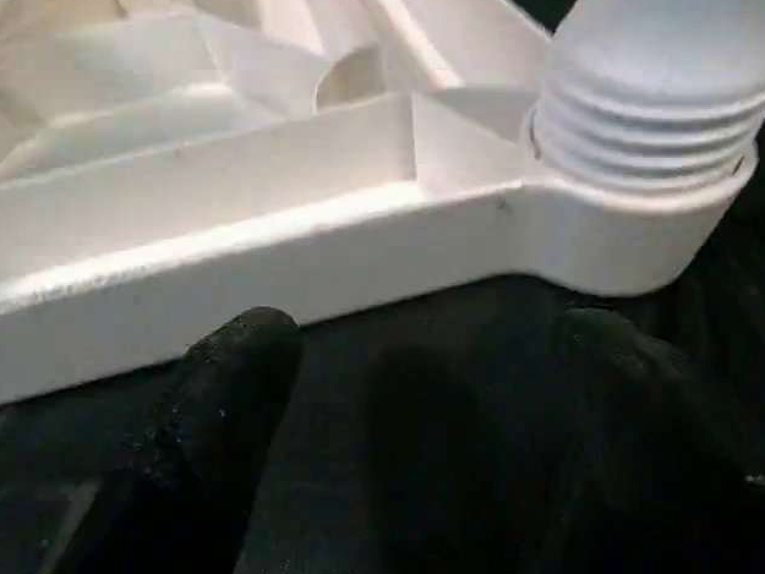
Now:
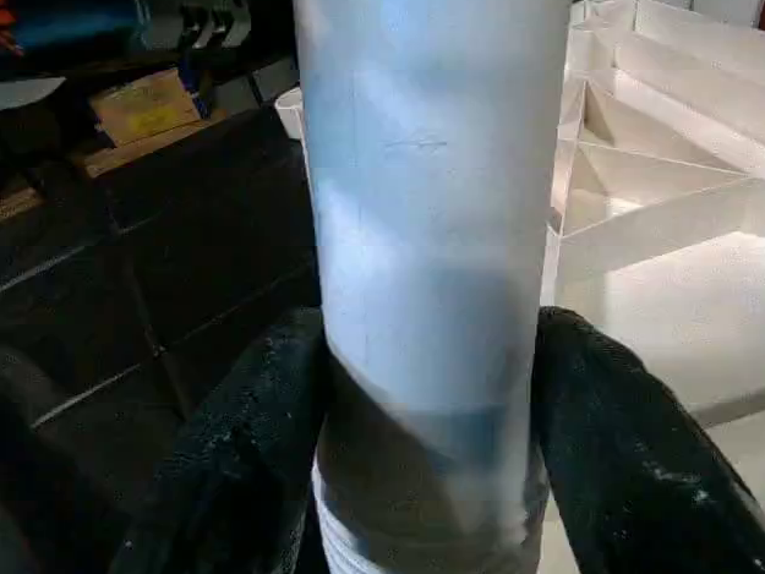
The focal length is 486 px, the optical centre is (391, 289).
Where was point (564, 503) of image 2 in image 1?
on the gripper
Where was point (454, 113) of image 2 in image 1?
out of view
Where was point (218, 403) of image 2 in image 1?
on the gripper
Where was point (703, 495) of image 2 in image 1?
on the gripper
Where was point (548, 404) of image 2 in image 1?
on the gripper
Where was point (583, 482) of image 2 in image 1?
on the gripper
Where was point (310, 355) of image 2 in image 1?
on the gripper
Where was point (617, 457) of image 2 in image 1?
on the gripper
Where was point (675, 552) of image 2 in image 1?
on the gripper
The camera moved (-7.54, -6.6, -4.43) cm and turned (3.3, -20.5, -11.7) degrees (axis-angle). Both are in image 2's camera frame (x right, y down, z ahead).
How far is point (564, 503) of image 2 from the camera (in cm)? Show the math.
Same point in image 1: it moves with the camera, so can't triangulate
Depth by eye ≈ 8.0 cm
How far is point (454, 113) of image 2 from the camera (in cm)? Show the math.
Same point in image 1: out of view, so can't triangulate
Depth by eye ≈ 6.7 cm
